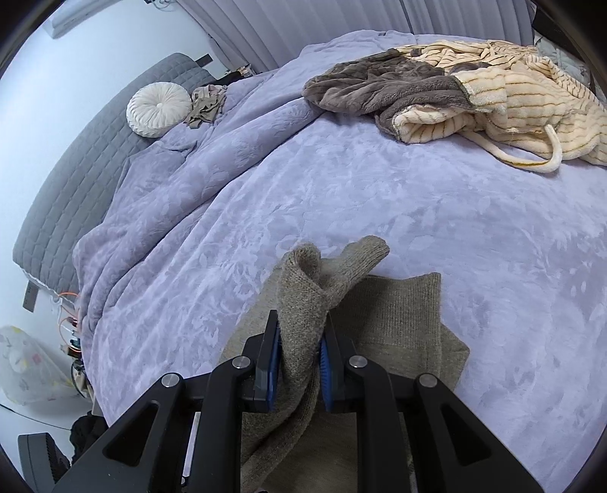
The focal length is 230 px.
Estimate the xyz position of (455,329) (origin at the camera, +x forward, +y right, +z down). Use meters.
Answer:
(0.183, 0.154, 0.069)

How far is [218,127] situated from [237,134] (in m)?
0.521

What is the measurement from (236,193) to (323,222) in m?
0.238

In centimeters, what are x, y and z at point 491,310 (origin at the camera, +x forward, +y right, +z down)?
(16.8, 19.2, 5.1)

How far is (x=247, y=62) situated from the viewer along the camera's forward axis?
143.1 cm

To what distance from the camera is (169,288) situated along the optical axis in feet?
1.395

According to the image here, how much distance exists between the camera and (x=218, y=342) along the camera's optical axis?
1.024 feet

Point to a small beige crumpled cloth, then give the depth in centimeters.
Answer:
(207, 102), 88.7 centimeters

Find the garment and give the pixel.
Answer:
(398, 322)

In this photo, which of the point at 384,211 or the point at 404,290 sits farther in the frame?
the point at 384,211

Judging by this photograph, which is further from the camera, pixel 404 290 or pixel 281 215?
pixel 281 215

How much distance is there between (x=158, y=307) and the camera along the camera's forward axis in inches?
16.00

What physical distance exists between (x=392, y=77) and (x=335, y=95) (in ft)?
0.658

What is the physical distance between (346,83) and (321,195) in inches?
11.26

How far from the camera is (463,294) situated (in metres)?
0.191

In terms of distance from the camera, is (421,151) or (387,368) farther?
(421,151)

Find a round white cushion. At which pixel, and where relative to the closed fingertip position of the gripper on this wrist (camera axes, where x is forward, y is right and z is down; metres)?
(159, 108), offset (0.739, -0.720, -0.821)

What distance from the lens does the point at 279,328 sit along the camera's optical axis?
105 millimetres

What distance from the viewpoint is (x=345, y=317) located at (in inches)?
9.48

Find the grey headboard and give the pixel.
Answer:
(76, 182)

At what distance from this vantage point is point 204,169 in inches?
18.52
